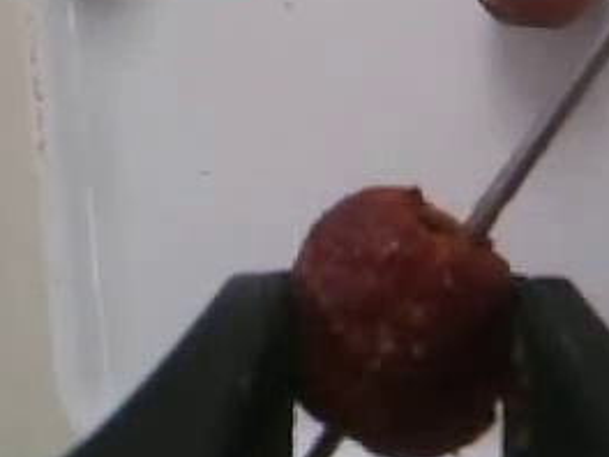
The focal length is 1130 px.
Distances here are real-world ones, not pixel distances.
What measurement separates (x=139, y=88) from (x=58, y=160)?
2.9 centimetres

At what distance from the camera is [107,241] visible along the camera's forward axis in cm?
28.4

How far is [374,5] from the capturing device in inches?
9.50

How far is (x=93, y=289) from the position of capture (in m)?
0.288

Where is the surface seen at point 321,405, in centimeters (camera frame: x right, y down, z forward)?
(0.2, 1.7, 11.5)

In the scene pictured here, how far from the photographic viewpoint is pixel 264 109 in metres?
0.258

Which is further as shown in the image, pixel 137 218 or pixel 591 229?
pixel 137 218

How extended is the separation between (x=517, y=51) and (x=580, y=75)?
0.014 meters

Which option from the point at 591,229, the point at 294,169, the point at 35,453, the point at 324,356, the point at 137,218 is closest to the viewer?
the point at 324,356

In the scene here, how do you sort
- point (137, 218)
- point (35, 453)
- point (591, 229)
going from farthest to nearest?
point (35, 453)
point (137, 218)
point (591, 229)

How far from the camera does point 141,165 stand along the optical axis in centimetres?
27.5

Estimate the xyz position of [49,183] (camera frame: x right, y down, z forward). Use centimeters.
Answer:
(-6.2, -1.1, 28.6)

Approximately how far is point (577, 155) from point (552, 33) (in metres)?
0.026

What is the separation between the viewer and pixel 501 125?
236mm

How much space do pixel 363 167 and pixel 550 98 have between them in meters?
0.045

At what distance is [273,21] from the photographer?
25.2 centimetres

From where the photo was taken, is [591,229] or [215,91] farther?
[215,91]

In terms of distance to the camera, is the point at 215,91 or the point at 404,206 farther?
the point at 215,91

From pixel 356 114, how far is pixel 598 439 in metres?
0.167

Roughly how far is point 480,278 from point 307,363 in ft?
0.062

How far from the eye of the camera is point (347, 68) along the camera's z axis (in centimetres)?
24.7

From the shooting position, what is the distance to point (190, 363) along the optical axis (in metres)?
0.100

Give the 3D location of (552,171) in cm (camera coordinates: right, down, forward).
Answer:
(5.1, -1.1, 23.3)
